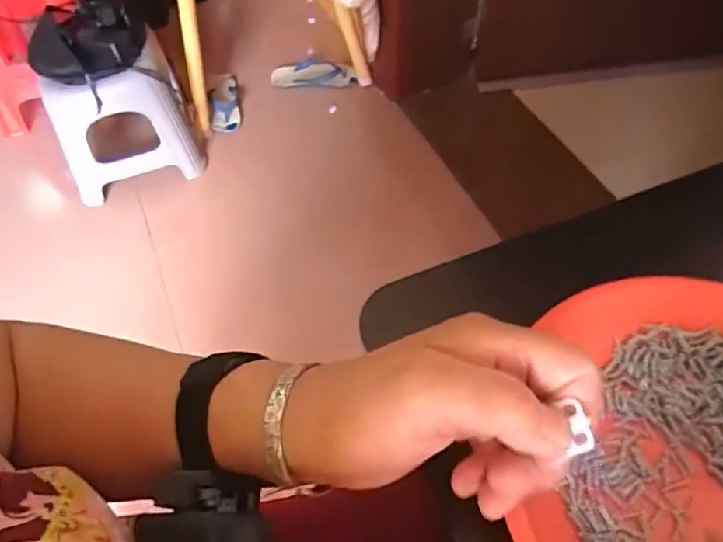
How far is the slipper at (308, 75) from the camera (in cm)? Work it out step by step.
Opposite edges: (270, 77), (356, 77)
Physical size across the view ≈ 24.3 cm
Apparent size = 356 - 270 = 86 px
Focal length ≈ 590 px
Distance = focal length * physical size / apparent size = 590 * 24.3 / 86 = 166.7 cm
